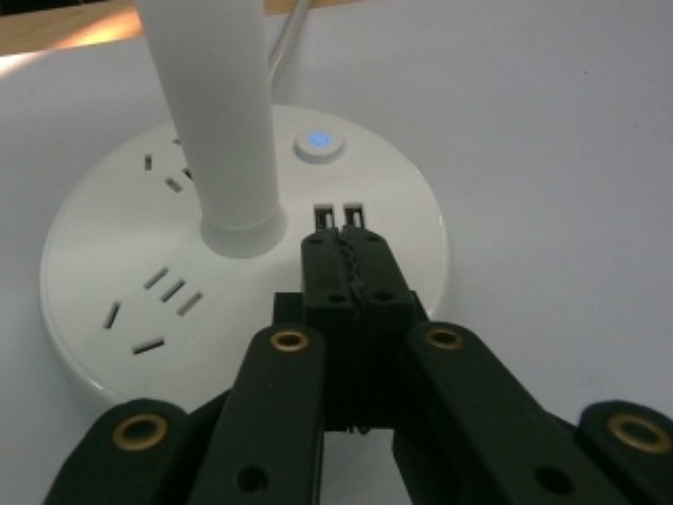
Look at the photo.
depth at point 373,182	6 in
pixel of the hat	hat not visible
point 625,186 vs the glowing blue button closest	the glowing blue button
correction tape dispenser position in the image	not found
